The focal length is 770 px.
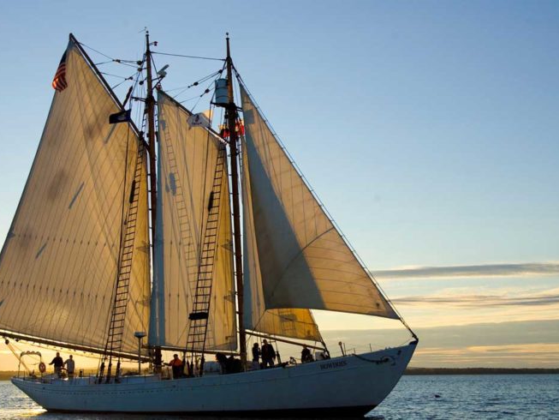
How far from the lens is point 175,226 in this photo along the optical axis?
1748 inches

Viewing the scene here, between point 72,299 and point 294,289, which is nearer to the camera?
point 294,289

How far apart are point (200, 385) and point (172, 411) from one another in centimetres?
266

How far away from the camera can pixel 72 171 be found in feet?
157

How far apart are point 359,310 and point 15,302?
2244 cm

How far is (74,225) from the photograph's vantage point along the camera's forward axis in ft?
155

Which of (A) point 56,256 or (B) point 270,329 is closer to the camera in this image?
(B) point 270,329

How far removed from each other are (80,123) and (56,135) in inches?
75.1

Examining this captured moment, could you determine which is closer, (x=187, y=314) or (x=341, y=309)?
(x=341, y=309)

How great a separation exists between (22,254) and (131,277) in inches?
274

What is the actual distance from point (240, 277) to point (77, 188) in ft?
42.5

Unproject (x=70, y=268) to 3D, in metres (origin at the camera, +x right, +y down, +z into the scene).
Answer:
(-12.80, 3.59, 46.86)

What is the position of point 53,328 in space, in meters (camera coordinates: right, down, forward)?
(-13.81, 7.25, 46.71)

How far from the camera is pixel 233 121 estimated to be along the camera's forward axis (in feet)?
142

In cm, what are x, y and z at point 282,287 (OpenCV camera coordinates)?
(12, 374, 3717)

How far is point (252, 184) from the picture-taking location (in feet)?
129

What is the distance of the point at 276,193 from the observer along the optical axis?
38.4 m

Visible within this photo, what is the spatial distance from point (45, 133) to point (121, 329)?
1363 centimetres

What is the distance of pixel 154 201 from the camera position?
47.8 metres

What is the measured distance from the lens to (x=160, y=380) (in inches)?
1664

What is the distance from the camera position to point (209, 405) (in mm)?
38801
